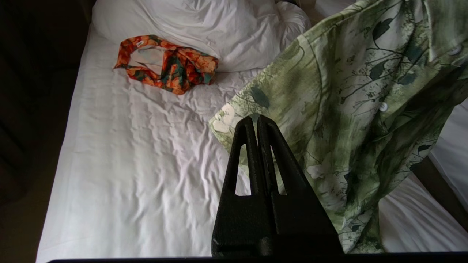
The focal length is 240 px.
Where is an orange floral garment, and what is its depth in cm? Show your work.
Position in the image: (189, 65)
Endpoints: (158, 86), (173, 44)
Size in the image = sqrt((173 - 158)^2 + (86 - 44)^2) = 45 px
Real size ≈ 19.9 cm
Depth = focal length * real size / size in the image = 240 * 19.9 / 45 = 106.1 cm
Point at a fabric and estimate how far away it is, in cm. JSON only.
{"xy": [361, 88], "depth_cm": 23.5}
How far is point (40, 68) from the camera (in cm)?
171.3
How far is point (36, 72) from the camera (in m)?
1.654
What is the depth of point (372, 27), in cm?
20.7
